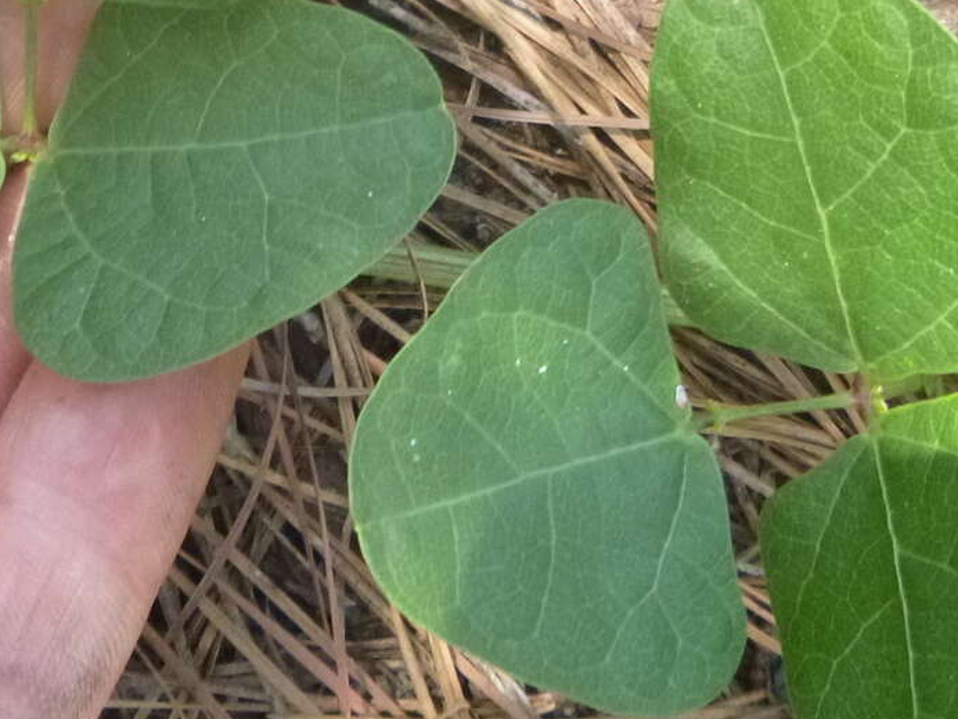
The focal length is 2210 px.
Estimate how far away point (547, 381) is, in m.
0.185
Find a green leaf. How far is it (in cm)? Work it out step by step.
Position in the image: (555, 478)
Endpoints: (499, 245), (618, 711)
Size in pixels = sqrt((618 - 499)**2 + (711 - 245)**2) = 481 px
True size ~ 4.0 cm
Distance = focal length * true size / size in pixels = 2210 * 4.0 / 481 = 18.4 cm
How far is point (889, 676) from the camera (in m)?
0.176
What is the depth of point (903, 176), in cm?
17.3
